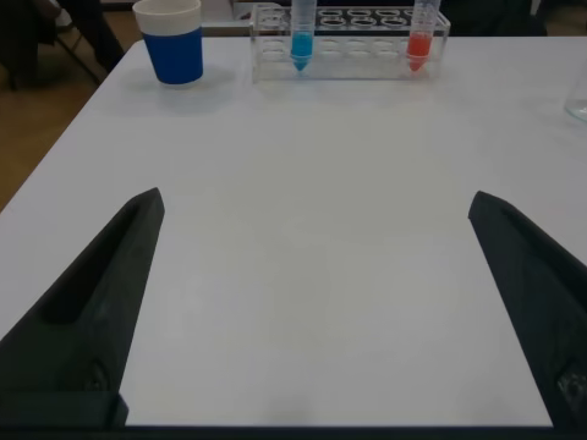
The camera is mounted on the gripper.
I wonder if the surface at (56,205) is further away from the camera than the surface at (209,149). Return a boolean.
False

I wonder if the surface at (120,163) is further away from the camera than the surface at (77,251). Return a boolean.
True

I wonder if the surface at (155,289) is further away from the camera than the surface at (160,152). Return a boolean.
False

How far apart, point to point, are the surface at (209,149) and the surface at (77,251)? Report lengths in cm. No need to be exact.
About 16 cm.

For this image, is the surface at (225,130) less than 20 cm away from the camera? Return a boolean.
False

